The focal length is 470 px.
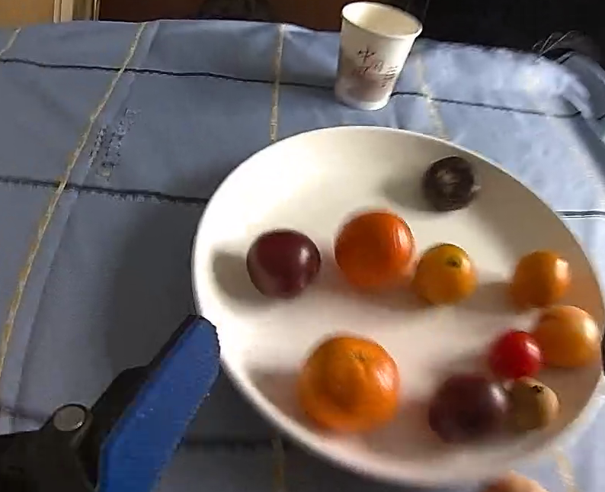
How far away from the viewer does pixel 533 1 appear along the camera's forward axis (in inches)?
40.55

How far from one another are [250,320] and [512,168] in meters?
0.286

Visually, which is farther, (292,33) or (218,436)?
(292,33)

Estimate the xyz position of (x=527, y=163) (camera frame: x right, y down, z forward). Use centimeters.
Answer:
(21.4, -7.7, 40.7)

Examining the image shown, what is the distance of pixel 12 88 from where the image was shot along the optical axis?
0.371 metres

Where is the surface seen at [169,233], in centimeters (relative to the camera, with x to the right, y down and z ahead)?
(-8.7, -0.6, 29.8)

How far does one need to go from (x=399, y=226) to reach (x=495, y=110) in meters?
0.295

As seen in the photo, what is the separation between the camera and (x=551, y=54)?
3.755 feet

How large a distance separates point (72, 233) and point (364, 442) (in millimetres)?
219

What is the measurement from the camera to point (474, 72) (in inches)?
19.68

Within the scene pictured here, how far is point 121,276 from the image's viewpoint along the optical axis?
273 millimetres

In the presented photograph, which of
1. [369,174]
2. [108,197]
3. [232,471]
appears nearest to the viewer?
[232,471]

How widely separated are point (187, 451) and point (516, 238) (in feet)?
0.865

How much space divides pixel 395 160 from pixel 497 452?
0.224 meters

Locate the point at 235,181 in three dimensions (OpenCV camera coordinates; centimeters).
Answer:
(-4.2, -3.8, 28.7)

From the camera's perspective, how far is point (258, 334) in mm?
248

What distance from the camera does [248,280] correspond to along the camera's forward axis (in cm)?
27.1

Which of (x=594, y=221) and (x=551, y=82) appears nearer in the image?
(x=594, y=221)

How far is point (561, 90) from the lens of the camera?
518 mm

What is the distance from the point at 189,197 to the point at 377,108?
208 millimetres

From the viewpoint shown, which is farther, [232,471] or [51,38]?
[51,38]

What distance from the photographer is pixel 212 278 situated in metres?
0.244

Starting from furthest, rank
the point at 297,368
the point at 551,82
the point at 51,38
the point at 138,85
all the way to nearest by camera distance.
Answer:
the point at 551,82 → the point at 51,38 → the point at 138,85 → the point at 297,368
